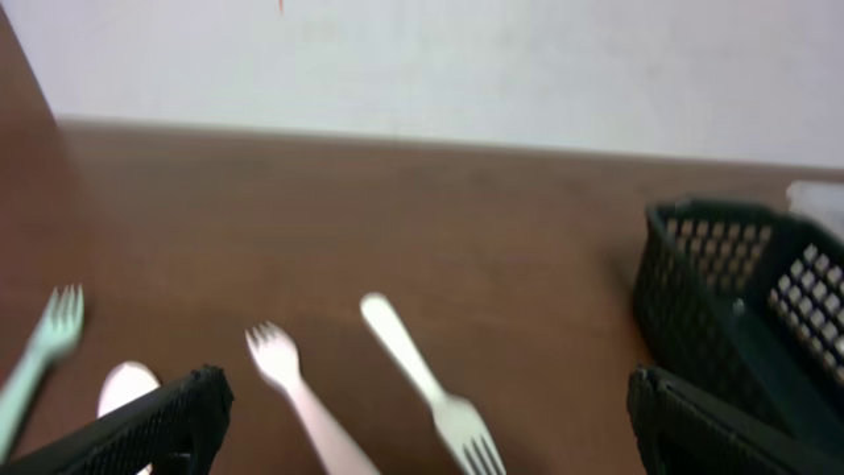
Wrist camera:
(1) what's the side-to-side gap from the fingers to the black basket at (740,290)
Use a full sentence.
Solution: Lining my fingers up with the black basket at (740,290) takes a sideways move of 10.2 inches to the right.
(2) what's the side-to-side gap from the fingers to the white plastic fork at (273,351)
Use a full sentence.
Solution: Lining my fingers up with the white plastic fork at (273,351) takes a sideways move of 4.1 inches to the left.
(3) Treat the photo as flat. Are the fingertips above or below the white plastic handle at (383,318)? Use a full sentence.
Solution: In the photo, the fingertips are below the white plastic handle at (383,318).
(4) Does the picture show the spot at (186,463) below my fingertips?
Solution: Yes.
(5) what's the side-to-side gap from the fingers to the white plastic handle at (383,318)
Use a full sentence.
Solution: Lining my fingers up with the white plastic handle at (383,318) takes a sideways move of 1.3 inches to the left.
